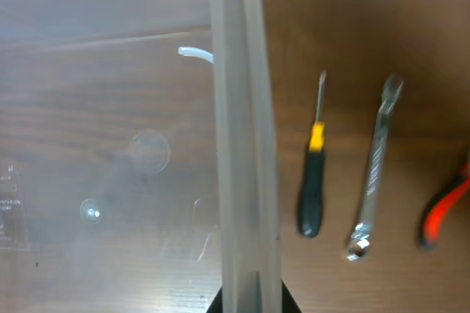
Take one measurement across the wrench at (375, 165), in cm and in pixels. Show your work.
True span ~ 17.5 cm
Edges: (355, 260), (396, 75)
Span in the image = sqrt((396 - 355)**2 + (260 - 75)**2) = 189 px
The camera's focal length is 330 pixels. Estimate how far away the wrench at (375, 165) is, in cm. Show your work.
Distance = focal length * true span / span in the image = 330 * 17.5 / 189 = 30.6 cm
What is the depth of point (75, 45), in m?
0.324
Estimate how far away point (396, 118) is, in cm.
29.7
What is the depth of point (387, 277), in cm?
28.2
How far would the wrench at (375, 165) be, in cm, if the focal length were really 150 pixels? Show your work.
Distance = focal length * true span / span in the image = 150 * 17.5 / 189 = 13.9 cm
